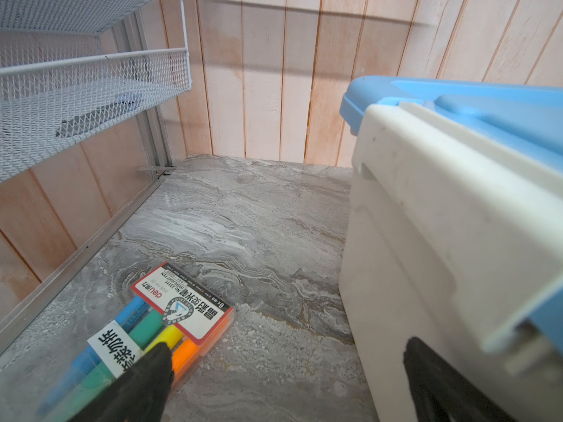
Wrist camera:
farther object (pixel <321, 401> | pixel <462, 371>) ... pixel <321, 401>
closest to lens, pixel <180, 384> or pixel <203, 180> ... pixel <180, 384>
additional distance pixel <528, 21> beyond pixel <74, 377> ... 18.4 centimetres
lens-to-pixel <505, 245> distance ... 5.5 centimetres
